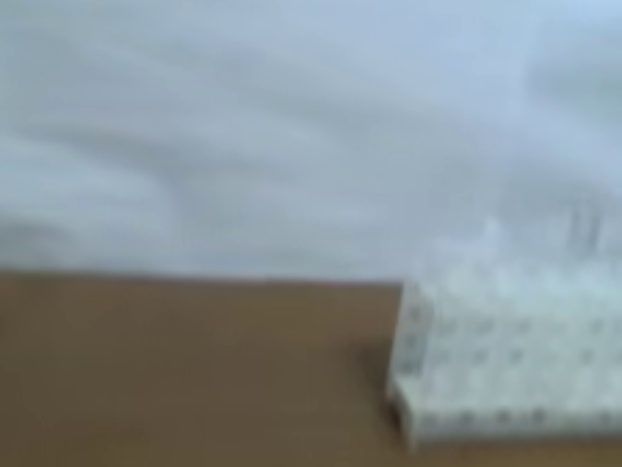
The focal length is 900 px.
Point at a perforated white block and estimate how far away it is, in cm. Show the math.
Position in the image: (545, 352)
Opposite edges: (554, 266), (559, 435)
Apparent size = √((559 - 554)² + (435 - 266)²) = 169 px
Actual size ≈ 10.1 cm
Distance = focal length · actual size / apparent size = 900 · 10.1 / 169 = 53.8 cm
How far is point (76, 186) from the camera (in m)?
0.642
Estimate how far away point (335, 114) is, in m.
0.641
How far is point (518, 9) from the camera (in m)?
0.626
